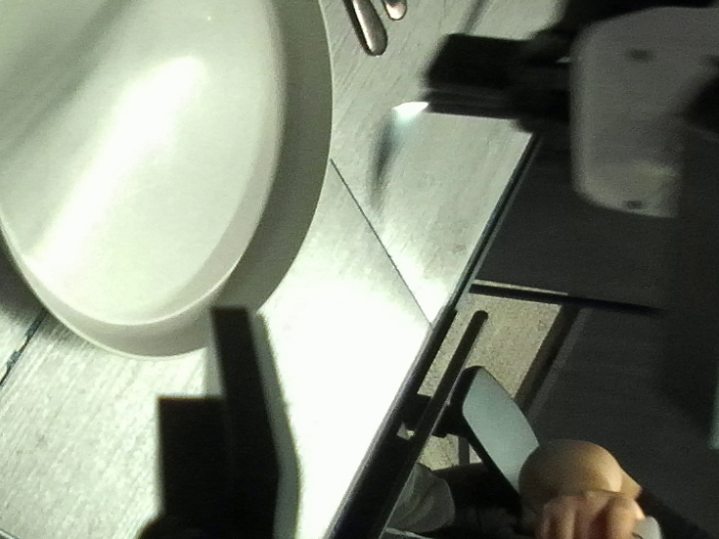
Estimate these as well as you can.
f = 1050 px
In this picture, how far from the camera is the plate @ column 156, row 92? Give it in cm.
55

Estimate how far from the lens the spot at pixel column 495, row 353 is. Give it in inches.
141

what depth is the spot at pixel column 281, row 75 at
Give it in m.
0.63

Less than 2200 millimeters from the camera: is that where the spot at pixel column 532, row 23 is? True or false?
true

